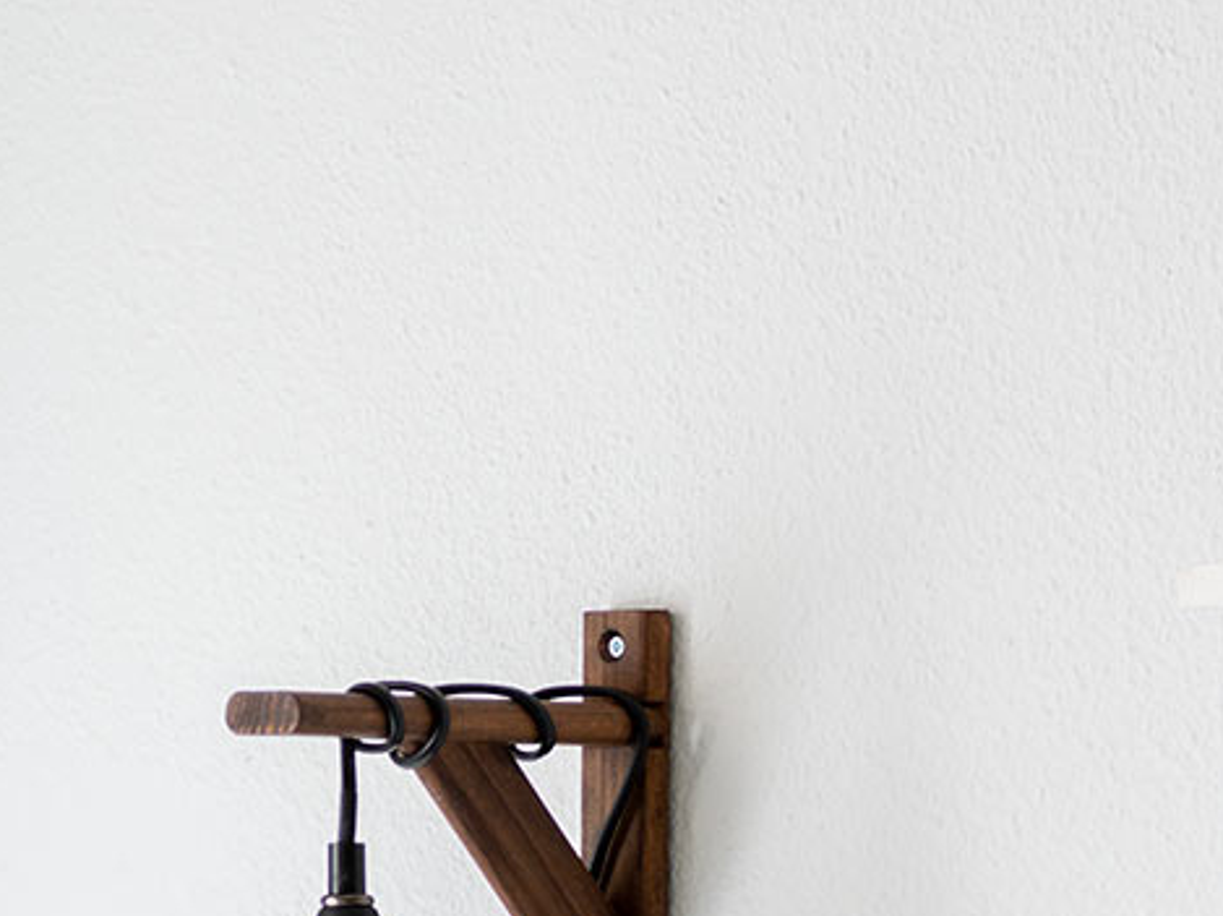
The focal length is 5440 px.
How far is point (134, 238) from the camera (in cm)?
214.3
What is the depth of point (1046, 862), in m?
1.802
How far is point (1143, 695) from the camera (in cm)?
177.5
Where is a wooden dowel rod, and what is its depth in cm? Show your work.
Position in the image: (418, 718)
Opposite edges: (228, 711), (624, 724)
Apparent span = √((624 - 228)² + (724 - 711)²) = 396 px
Physical span ≈ 13.3 cm
Depth = focal length × physical span / apparent span = 5440 × 13.3 / 396 = 182.7 cm
